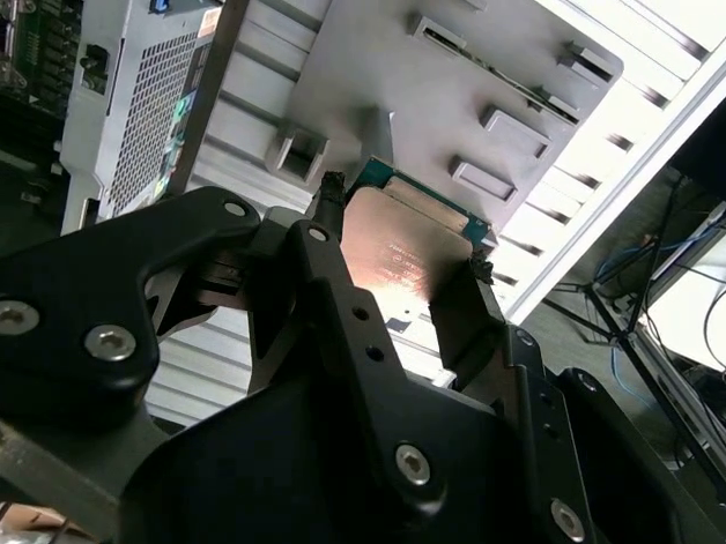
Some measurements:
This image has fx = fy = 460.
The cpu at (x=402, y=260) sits 152 mm from the camera.
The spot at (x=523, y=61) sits 344 mm from the camera.
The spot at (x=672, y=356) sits 1598 mm from the camera.
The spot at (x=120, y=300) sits 70 mm from the camera.
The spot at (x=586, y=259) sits 1445 mm from the camera.
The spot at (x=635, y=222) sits 1366 mm from the camera.
